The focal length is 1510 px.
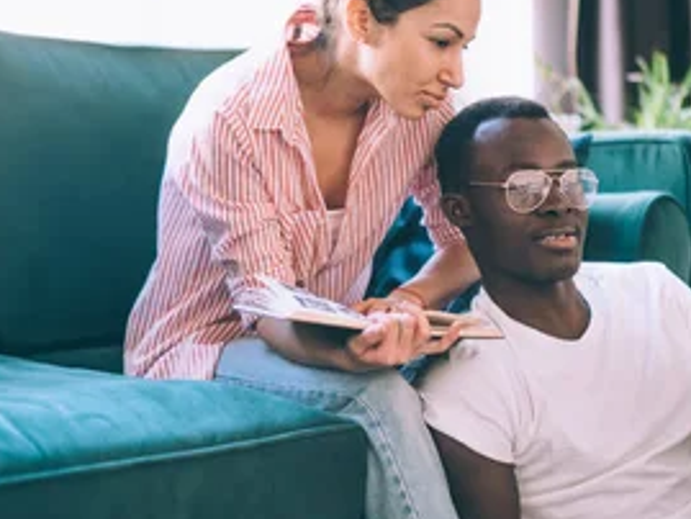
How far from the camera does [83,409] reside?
1.50m

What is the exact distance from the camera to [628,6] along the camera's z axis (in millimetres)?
4294

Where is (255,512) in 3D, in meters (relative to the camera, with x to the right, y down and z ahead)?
(-0.09, 0.25, 1.53)

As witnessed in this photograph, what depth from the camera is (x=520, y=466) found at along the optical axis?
165 centimetres

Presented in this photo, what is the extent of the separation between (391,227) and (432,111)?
9.8 inches

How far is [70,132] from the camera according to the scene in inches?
86.1

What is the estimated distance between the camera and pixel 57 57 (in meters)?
2.26

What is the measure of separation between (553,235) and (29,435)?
26.1 inches

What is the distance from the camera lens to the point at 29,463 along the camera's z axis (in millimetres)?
1346

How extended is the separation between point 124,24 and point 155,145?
1161 millimetres

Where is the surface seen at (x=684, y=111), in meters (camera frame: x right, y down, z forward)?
(0.86, -0.38, 3.83)

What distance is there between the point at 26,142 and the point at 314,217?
1.65 feet

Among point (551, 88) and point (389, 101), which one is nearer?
point (389, 101)

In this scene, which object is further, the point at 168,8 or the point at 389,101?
the point at 168,8

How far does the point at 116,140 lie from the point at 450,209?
0.60 m

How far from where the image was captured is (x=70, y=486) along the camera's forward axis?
4.45ft

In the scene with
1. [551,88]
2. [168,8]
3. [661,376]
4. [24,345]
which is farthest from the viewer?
[551,88]

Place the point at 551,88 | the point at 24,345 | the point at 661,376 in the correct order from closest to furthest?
the point at 661,376 → the point at 24,345 → the point at 551,88

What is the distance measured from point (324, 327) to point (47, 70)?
31.0 inches

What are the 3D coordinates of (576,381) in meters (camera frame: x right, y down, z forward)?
(0.26, 0.14, 1.68)

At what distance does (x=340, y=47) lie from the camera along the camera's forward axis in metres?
1.90

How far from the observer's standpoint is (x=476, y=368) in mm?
1659
